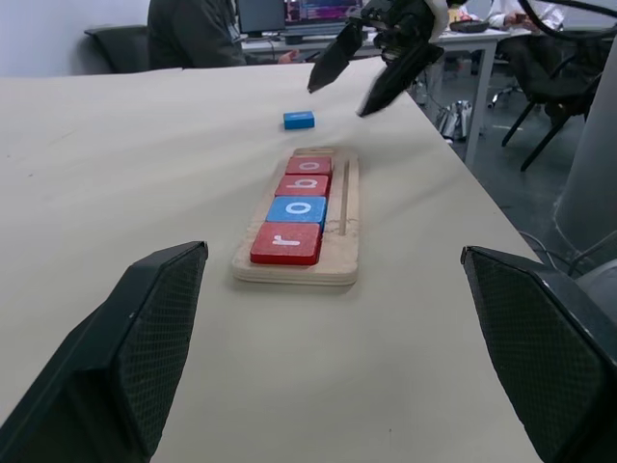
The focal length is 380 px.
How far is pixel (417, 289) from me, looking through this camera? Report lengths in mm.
170
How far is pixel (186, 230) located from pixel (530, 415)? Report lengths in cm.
19.5
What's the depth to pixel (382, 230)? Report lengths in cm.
21.4
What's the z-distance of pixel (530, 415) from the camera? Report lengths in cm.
7.2
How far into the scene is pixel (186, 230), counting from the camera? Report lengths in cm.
22.5
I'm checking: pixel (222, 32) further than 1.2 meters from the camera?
No
